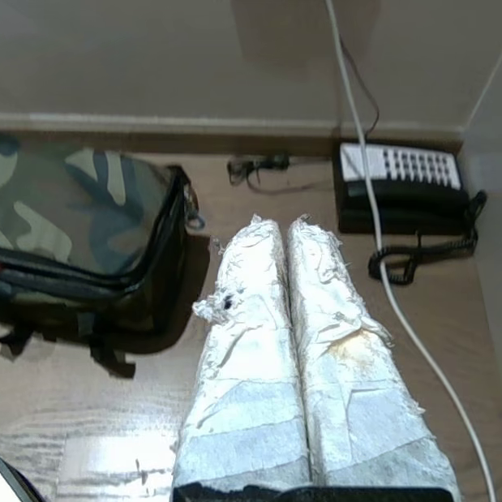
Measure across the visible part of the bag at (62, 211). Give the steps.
True span ~ 26.8 cm
Endpoints: (40, 331), (75, 146)
Apparent span = sqrt((75 - 40)**2 + (331 - 146)**2) = 188 px
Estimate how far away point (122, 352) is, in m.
0.77
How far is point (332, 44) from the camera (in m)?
0.75
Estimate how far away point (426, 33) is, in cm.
73.5
